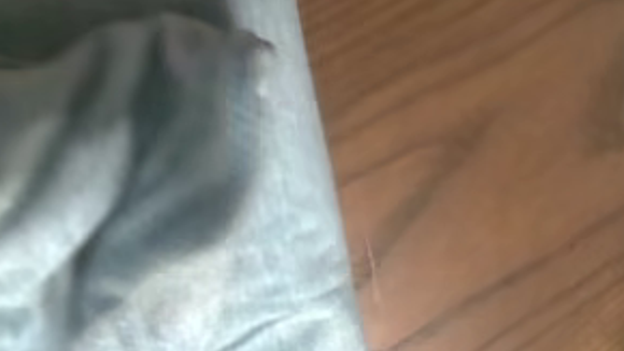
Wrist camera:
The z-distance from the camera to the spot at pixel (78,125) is 16.3 cm.
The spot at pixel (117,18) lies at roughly 17.0 cm from the camera.
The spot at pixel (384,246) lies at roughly 23.1 cm from the camera.
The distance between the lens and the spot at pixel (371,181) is 22.4 cm.
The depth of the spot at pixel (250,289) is 19.0 cm.
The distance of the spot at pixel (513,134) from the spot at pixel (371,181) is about 5.5 cm.
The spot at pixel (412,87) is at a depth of 22.2 cm.
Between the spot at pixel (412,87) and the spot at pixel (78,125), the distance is 10.5 cm.
